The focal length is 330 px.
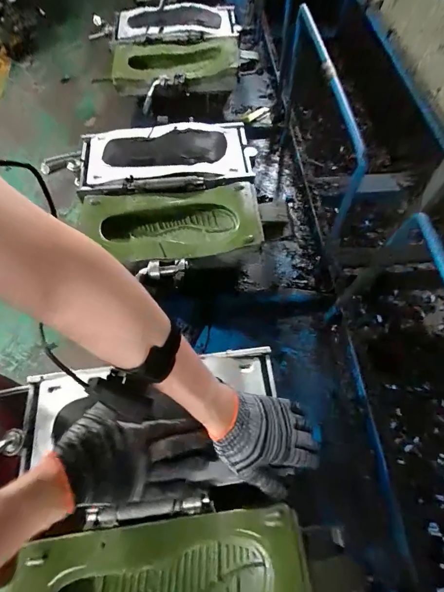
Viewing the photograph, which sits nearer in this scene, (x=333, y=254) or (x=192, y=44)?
(x=333, y=254)

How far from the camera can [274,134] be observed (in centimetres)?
102.0

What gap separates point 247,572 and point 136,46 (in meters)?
1.298

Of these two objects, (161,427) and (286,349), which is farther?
(286,349)

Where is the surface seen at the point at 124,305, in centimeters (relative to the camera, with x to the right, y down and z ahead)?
(-9.2, 0.9, 31.4)

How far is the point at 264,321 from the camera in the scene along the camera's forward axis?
0.770m

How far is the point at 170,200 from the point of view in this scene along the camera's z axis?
0.727m

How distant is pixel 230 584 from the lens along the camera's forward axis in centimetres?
43.4

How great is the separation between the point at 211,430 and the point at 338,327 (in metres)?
0.428

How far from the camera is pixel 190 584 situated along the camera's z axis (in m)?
0.435

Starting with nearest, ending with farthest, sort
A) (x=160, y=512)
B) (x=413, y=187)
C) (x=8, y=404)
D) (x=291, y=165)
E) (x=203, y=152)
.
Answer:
1. (x=160, y=512)
2. (x=8, y=404)
3. (x=203, y=152)
4. (x=291, y=165)
5. (x=413, y=187)

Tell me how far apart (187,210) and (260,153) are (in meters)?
0.400

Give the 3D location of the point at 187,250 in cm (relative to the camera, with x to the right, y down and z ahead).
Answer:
(-7.0, -9.1, 65.9)

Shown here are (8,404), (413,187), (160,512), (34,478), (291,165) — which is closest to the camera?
(34,478)

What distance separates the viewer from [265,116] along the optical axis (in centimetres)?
101.1

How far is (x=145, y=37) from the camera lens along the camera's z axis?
0.977m

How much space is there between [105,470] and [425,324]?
1.520m

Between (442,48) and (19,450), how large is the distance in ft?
4.928

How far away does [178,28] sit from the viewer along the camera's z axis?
964mm

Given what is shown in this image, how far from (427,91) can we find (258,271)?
0.976 metres

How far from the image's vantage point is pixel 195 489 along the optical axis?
442 mm

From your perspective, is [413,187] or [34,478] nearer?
[34,478]

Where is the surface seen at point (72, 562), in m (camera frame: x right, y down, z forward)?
(-0.190, 0.337, 0.418)
